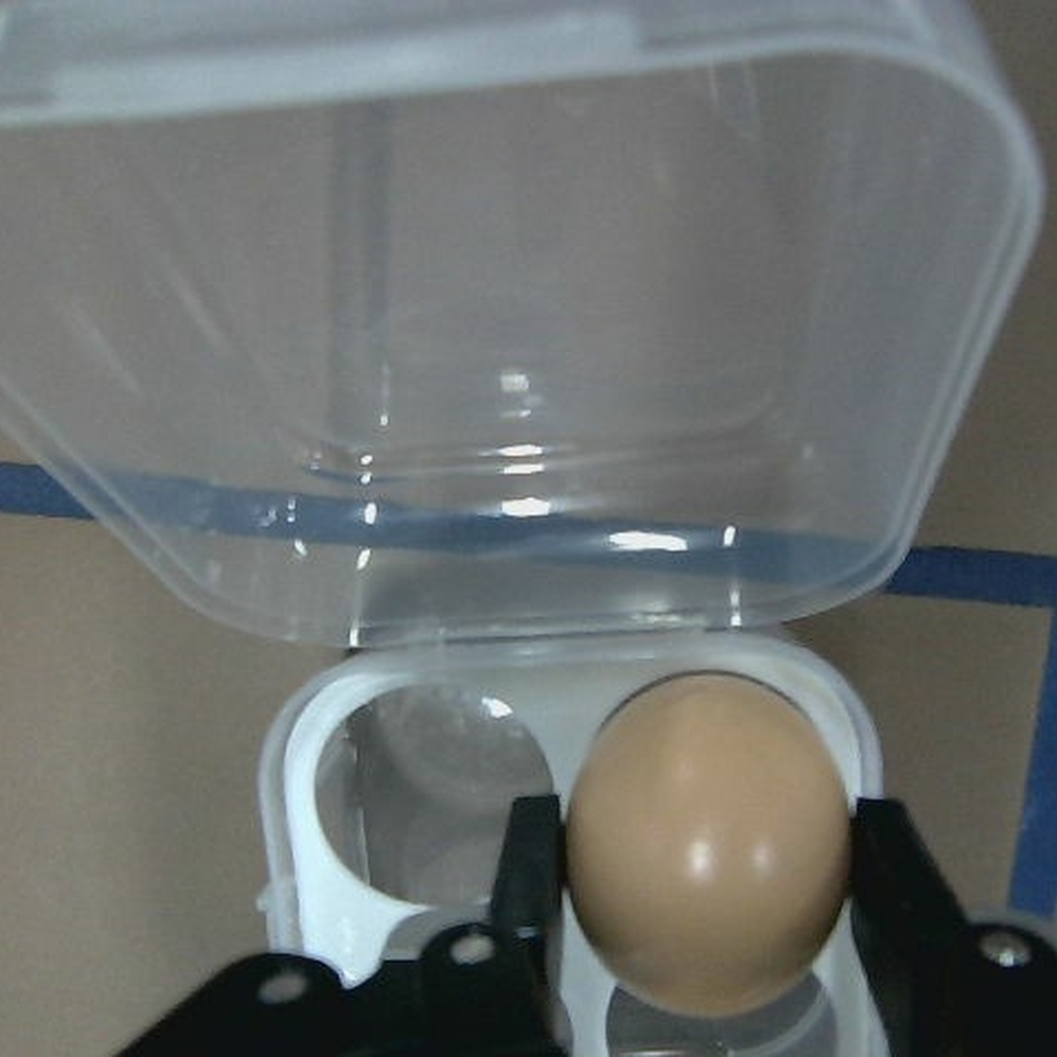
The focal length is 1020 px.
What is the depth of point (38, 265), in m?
0.181
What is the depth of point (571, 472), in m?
0.192
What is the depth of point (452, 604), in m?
0.193
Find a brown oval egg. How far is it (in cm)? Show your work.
Pixel: (705, 815)
Opposite edges: (707, 674), (707, 1016)
Span in pixels = 1016 - 674 = 342 px
Actual span ≈ 4.9 cm
Distance from the camera = focal length · actual span / span in pixels = 1020 · 4.9 / 342 = 14.6 cm
